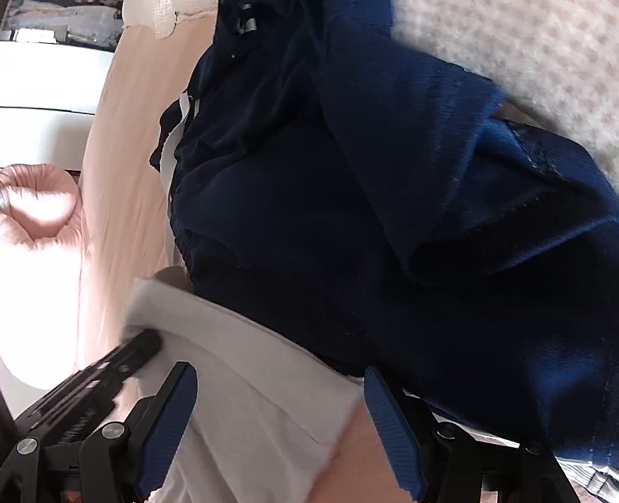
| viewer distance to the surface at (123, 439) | 6 cm |
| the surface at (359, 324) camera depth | 10 cm |
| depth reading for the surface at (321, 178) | 11 cm |
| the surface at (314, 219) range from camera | 11 cm |
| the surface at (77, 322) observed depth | 83 cm |
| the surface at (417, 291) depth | 8 cm |
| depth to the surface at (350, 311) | 10 cm |
